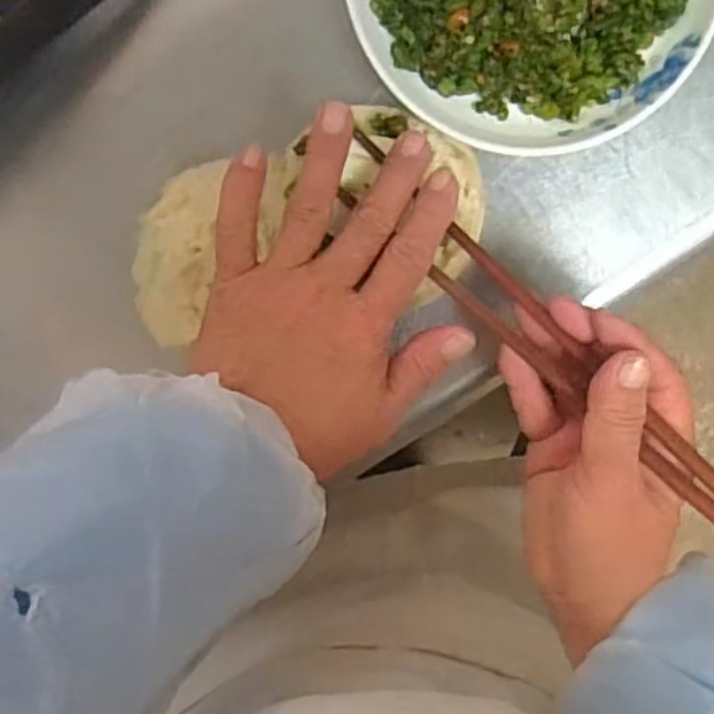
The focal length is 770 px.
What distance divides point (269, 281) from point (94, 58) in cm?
19.6

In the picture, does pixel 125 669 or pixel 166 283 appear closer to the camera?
pixel 125 669

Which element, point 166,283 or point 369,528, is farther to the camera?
point 369,528

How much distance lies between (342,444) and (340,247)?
0.272ft

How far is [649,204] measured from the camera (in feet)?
1.263

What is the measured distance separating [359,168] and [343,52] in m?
0.085

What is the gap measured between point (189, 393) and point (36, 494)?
0.187 ft

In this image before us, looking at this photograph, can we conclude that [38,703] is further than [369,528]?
No

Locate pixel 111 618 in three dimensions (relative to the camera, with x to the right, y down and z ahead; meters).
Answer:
(-0.074, 0.079, 0.247)

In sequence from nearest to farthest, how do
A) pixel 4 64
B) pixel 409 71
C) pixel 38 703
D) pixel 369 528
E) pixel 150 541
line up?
1. pixel 38 703
2. pixel 150 541
3. pixel 409 71
4. pixel 4 64
5. pixel 369 528

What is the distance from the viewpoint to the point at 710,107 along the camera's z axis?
373mm

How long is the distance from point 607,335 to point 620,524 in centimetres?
7.7

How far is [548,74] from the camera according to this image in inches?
14.35

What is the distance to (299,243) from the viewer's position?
32.7 centimetres

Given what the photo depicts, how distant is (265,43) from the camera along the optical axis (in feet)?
1.329

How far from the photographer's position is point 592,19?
355mm

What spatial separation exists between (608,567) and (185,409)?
176mm

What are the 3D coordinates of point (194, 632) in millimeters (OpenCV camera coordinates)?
(-53, 92, 267)

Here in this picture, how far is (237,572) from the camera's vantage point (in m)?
0.276

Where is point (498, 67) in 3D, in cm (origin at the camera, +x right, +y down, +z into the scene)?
(7.0, -14.1, 36.7)

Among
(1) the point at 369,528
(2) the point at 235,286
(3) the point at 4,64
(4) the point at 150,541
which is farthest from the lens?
(1) the point at 369,528

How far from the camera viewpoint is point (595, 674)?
0.996ft

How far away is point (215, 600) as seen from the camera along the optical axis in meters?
0.270
